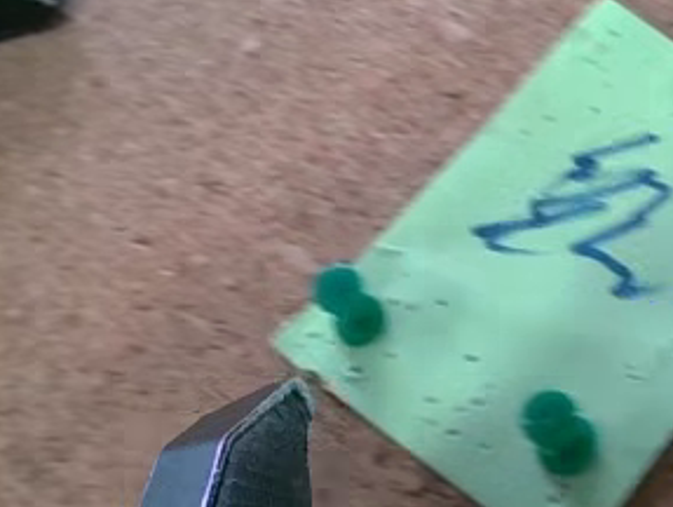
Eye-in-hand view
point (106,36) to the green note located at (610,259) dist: 104 mm
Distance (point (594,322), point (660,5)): 62 mm
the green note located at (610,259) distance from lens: 128 mm
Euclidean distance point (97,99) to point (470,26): 67 mm
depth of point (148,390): 136 mm
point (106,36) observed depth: 180 mm
